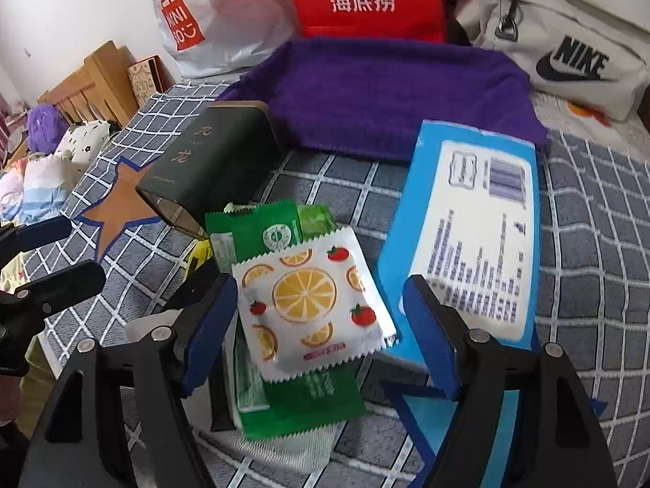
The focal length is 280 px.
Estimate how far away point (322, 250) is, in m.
0.14
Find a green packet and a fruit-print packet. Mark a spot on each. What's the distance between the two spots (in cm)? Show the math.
Green packet: at (240, 236), depth ~ 15.2 cm
Fruit-print packet: at (313, 309), depth ~ 11.7 cm
Offset in the image plane ~ 5.1 cm
Depth offset = 15.2 - 11.7 = 3.5 cm
Total distance = sqrt(offset in the image plane**2 + depth offset**2) = sqrt(5.1**2 + 3.5**2) = 6.2 cm
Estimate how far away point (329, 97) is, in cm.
32.3
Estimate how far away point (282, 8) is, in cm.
38.7
